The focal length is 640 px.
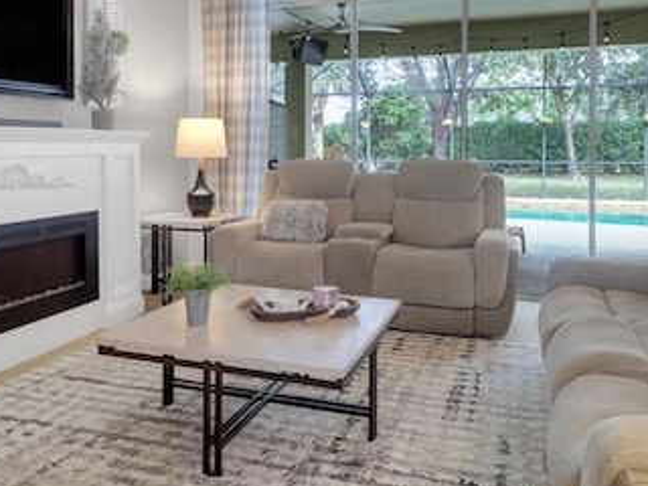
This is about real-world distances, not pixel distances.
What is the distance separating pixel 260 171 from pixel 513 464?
3.36 metres

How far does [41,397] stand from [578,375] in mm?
2200

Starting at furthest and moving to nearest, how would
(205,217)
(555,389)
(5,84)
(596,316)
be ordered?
(205,217) → (5,84) → (596,316) → (555,389)

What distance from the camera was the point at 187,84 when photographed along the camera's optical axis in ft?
17.5

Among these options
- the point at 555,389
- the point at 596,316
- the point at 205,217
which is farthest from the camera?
the point at 205,217

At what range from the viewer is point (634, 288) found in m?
2.92

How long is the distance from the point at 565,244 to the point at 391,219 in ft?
5.06

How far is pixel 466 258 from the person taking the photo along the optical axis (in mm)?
3803

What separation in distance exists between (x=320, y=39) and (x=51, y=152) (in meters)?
2.77

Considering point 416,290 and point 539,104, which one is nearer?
point 416,290

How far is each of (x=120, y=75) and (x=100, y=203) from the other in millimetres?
1068

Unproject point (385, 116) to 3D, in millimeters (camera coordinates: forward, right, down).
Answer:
(5247, 505, -1054)

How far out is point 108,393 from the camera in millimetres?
2921

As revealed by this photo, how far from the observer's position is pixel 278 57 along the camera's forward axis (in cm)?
547

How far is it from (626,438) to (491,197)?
3.23 m

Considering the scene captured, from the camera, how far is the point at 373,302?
114 inches

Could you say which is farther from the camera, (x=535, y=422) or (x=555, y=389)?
(x=535, y=422)

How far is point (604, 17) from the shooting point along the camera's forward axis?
15.4ft

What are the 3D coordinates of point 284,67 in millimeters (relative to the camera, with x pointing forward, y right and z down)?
(5510, -351, -1548)

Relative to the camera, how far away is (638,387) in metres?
1.86

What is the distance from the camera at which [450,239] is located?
421cm

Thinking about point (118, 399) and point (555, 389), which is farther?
point (118, 399)

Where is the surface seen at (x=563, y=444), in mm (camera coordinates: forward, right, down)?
(1602, 561, 465)
